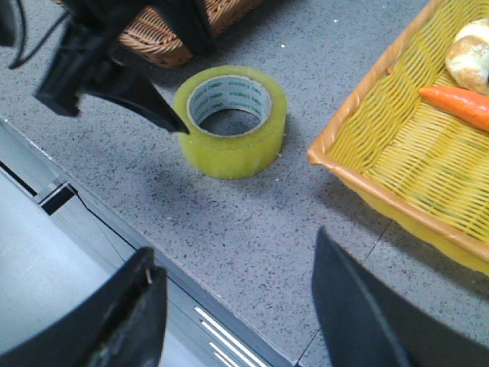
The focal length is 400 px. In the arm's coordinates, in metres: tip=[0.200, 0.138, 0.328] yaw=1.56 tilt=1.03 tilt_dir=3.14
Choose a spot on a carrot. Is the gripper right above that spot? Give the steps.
Carrot: pixel (465, 104)
Spot straight below the gripper: below the picture
Gap right in the picture ≈ 0.221 m
Gap up in the picture ≈ 0.235 m
Picture right, in the arm's axes = (cos(yaw), sin(yaw)) = (cos(1.56), sin(1.56)) = (0.011, 1.000)
Picture up, in the arm's axes = (-sin(yaw), cos(yaw)) = (-1.000, 0.011)
Move = gap right · picture right + gap up · picture up = 0.221 · (0.011, 1.000) + 0.235 · (-1.000, 0.011) = (-0.233, 0.224) m
Goal = tip + move = (0.200, 0.138) + (-0.233, 0.224) = (-0.033, 0.362) m
Length of the move = √((-0.233)² + 0.224²) = 0.323 m
Lined up (within 0.02 m)? 0.323 ≥ 0.02, so no
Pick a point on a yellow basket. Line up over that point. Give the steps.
Yellow basket: pixel (416, 161)
Spot straight below the gripper: below the picture
Gap right in the picture ≈ 0.167 m
Gap up in the picture ≈ 0.184 m
Picture right, in the arm's axes = (cos(yaw), sin(yaw)) = (cos(1.56), sin(1.56)) = (0.011, 1.000)
Picture up, in the arm's axes = (-sin(yaw), cos(yaw)) = (-1.000, 0.011)
Move = gap right · picture right + gap up · picture up = 0.167 · (0.011, 1.000) + 0.184 · (-1.000, 0.011) = (-0.182, 0.169) m
Goal = tip + move = (0.200, 0.138) + (-0.182, 0.169) = (0.018, 0.307) m
Length of the move = √((-0.182)² + 0.169²) = 0.248 m
Lined up before the move (within 0.02 m)? 0.248 ≥ 0.02, so no
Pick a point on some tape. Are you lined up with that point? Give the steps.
Tape: pixel (223, 88)
Spot straight below the gripper: below the picture
Gap right in the picture ≈ -0.012 m
Gap up in the picture ≈ 0.272 m
Picture right, in the arm's axes = (cos(yaw), sin(yaw)) = (cos(1.56), sin(1.56)) = (0.011, 1.000)
Picture up, in the arm's axes = (-sin(yaw), cos(yaw)) = (-1.000, 0.011)
Move = gap right · picture right + gap up · picture up = -0.012 · (0.011, 1.000) + 0.272 · (-1.000, 0.011) = (-0.272, -0.009) m
Goal = tip + move = (0.200, 0.138) + (-0.272, -0.009) = (-0.072, 0.129) m
Length of the move = √((-0.272)² + (-0.009)²) = 0.272 m
Lined up (within 0.02 m)? 0.272 ≥ 0.02, so no
